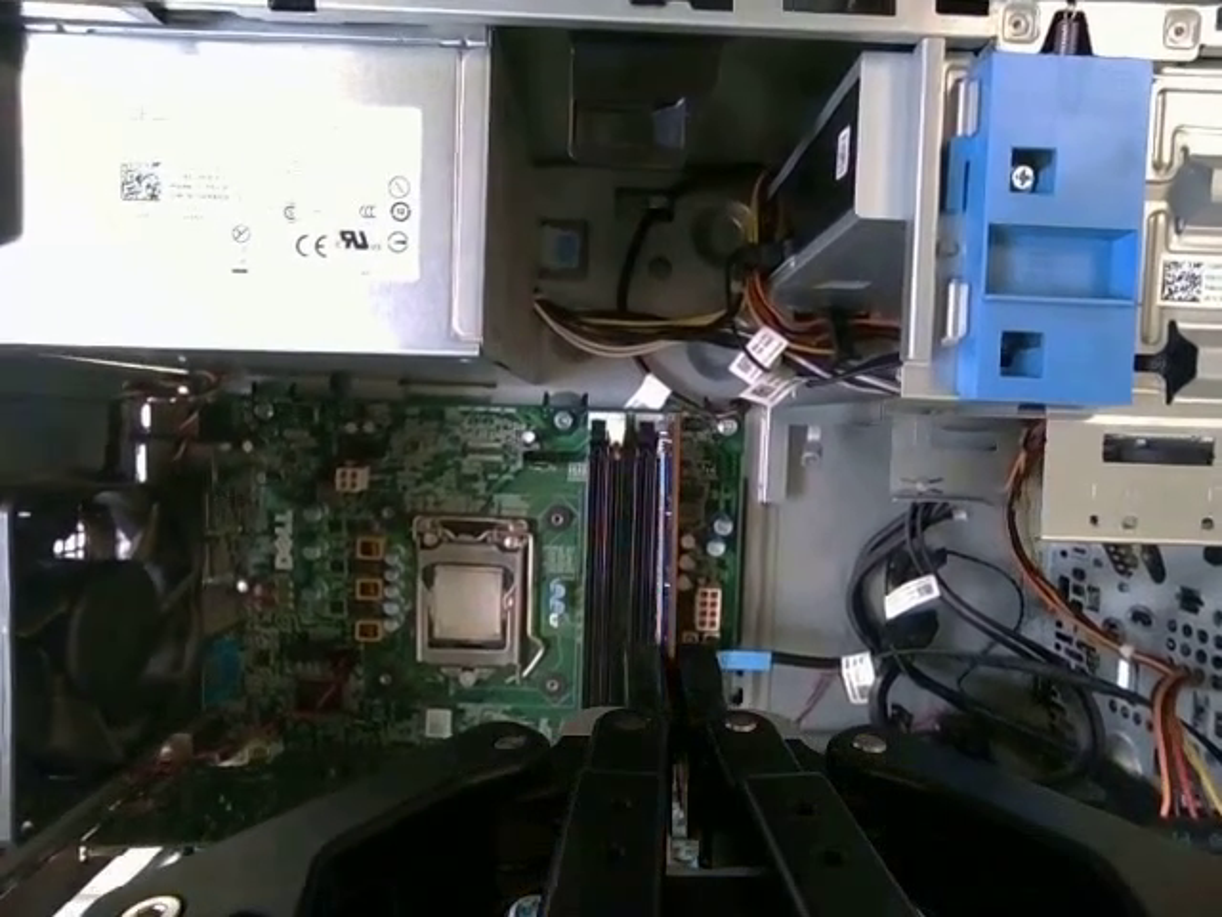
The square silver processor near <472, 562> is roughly 5.0 centimeters across.
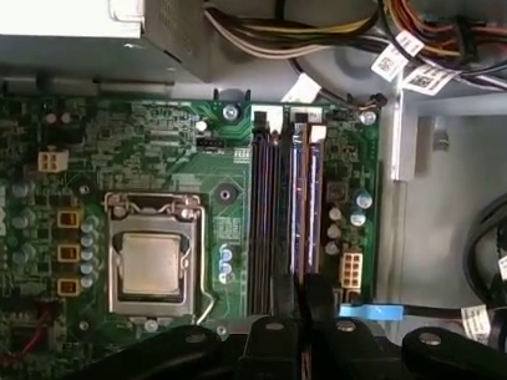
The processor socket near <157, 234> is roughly 4.8 centimeters across.
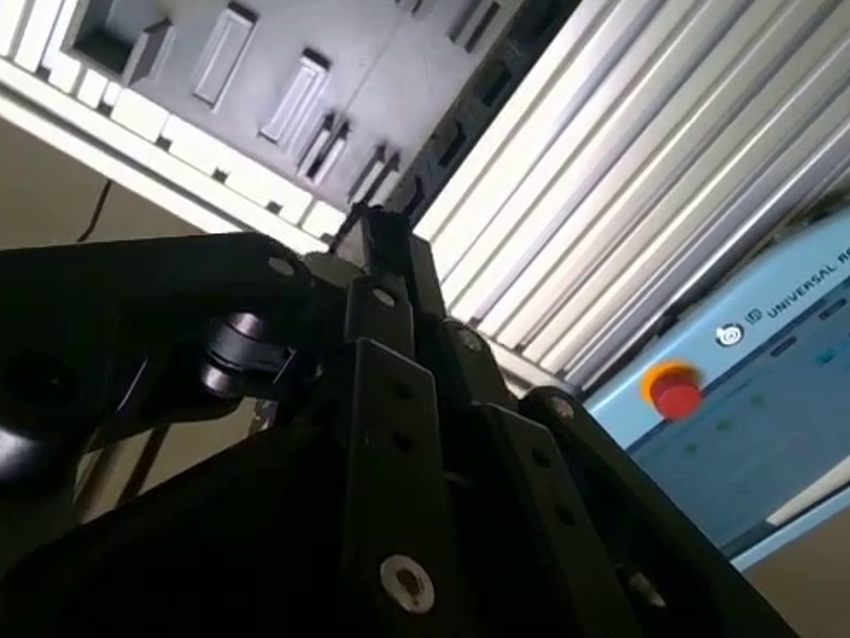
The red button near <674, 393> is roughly 2.9 centimeters across.
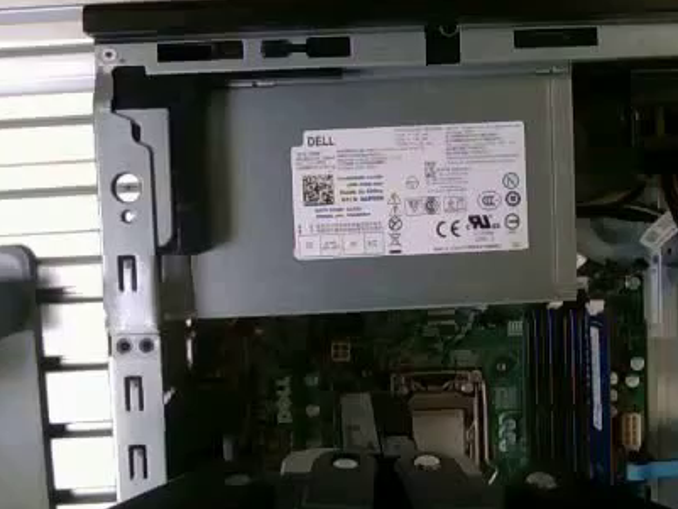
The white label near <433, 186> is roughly 4.2 centimeters across.
